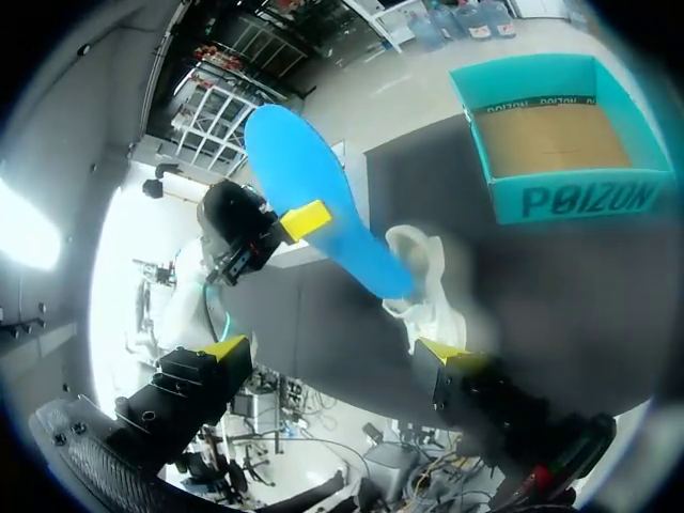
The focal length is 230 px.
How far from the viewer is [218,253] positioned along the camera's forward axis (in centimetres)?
25.2

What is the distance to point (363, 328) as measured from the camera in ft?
1.664

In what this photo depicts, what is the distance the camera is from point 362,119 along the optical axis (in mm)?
1845

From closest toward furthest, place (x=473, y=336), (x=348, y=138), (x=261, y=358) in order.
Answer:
1. (x=473, y=336)
2. (x=261, y=358)
3. (x=348, y=138)

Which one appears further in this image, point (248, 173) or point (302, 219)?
point (248, 173)

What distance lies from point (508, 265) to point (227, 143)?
4.351m

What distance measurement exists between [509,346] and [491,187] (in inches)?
10.48

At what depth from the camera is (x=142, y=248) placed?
122.93 inches

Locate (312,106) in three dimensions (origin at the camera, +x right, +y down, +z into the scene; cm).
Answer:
(-31.1, -213.7, 265.9)

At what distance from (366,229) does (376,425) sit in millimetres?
1465

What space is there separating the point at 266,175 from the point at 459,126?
49.3 centimetres

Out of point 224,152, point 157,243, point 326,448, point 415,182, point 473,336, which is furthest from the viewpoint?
point 224,152

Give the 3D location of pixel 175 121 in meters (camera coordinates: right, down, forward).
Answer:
(-2.677, -2.302, 2.569)

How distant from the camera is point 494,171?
1.143 ft

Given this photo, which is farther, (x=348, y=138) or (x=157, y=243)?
(x=157, y=243)

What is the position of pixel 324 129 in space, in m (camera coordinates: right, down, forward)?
(-0.117, -1.454, 2.272)

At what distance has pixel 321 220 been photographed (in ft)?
0.641

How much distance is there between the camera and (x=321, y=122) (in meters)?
2.366

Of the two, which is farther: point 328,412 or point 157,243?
point 157,243

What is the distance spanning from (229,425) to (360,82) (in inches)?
184.86

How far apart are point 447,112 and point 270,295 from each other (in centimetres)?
164.2

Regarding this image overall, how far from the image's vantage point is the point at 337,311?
0.577m

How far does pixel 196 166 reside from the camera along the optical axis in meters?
3.965
